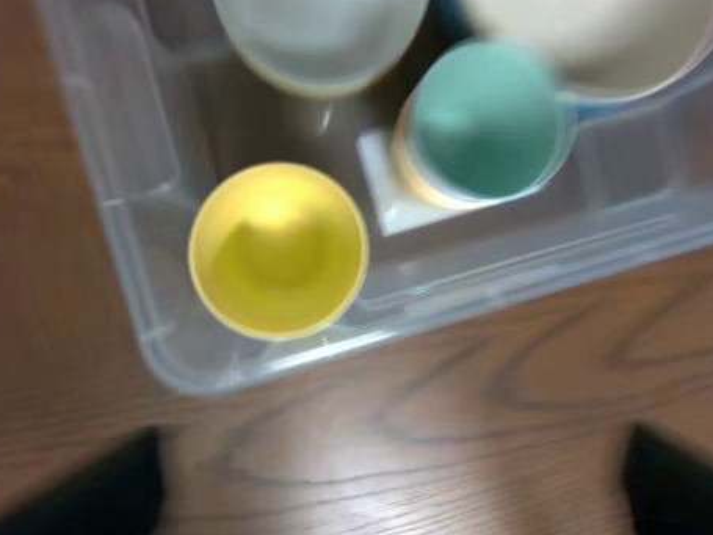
Q1. the depth at point (63, 281)? Answer in a sentence.
A1. The camera is 33.3 centimeters from point (63, 281).

Q2. Check the photo: how much farther is point (425, 367) than point (433, 88)? Tell me briefly.
A2. Estimated 13.0 centimeters.

Q3. Where along the depth axis is point (171, 215), counting from the camera? Tell me briefly.
A3. Close to 23.8 centimeters.

Q4. Camera distance of point (481, 74)? Tell me briefly.
A4. Roughly 24.8 centimeters from the viewpoint.

Q5. how far away is point (433, 88) from point (199, 513)
Answer in a sentence.
A5. I'd say 20.3 centimeters.

